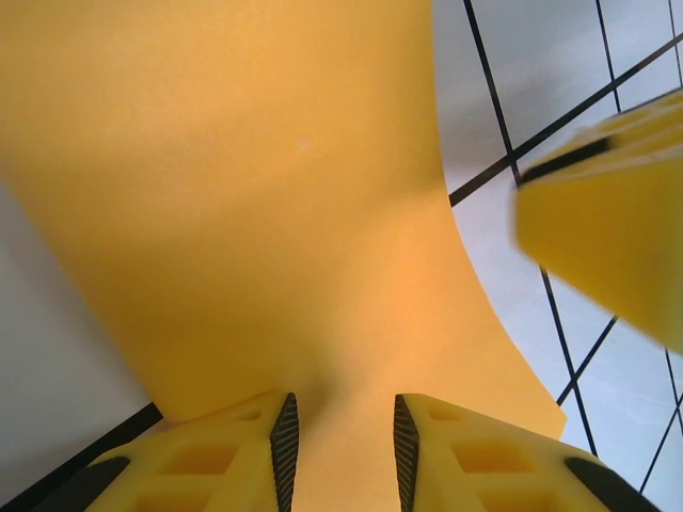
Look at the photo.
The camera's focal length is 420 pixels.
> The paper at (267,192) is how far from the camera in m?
0.093 meters
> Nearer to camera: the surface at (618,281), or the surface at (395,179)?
the surface at (618,281)
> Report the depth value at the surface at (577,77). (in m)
0.180 meters
